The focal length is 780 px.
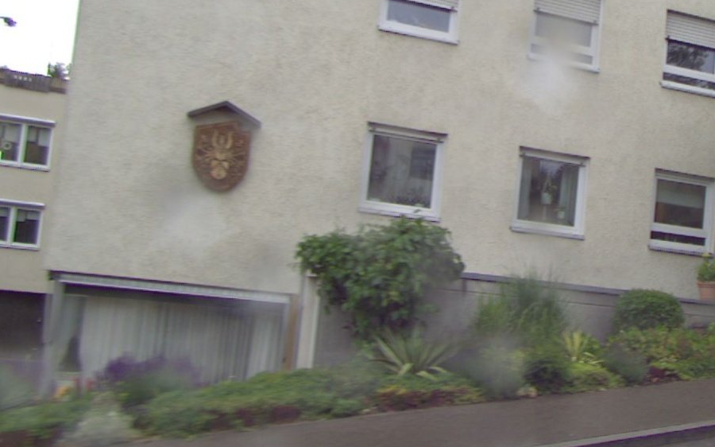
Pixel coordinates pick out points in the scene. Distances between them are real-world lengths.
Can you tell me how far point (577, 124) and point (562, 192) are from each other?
3.66 ft

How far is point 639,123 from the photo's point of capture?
12.3 meters

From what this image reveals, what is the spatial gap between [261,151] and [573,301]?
497 cm

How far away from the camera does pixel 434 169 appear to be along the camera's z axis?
12.0 metres

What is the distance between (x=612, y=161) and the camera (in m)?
12.2

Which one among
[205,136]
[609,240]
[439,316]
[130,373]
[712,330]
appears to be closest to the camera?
[130,373]

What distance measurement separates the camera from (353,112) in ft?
38.5

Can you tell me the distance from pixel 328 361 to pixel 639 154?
7.22m

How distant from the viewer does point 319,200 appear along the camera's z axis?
11.6 meters

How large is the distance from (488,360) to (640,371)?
172 cm

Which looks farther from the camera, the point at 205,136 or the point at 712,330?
the point at 205,136

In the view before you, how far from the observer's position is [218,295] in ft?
37.9

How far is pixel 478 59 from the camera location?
12.0 metres

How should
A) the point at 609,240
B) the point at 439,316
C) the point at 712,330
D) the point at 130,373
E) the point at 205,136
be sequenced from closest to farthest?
the point at 130,373, the point at 439,316, the point at 712,330, the point at 205,136, the point at 609,240

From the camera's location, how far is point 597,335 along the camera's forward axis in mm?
8989

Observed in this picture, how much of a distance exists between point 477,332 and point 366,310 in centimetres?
140

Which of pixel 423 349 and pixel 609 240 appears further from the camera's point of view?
pixel 609 240

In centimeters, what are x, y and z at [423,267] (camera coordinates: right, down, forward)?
(73, 46, 856)

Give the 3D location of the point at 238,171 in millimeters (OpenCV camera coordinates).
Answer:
(-1601, -693, 11509)

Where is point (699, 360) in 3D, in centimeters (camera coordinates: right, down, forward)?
(356, 138, 767)

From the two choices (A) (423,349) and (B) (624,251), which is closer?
(A) (423,349)

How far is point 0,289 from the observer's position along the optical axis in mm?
28456

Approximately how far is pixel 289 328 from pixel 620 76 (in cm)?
645
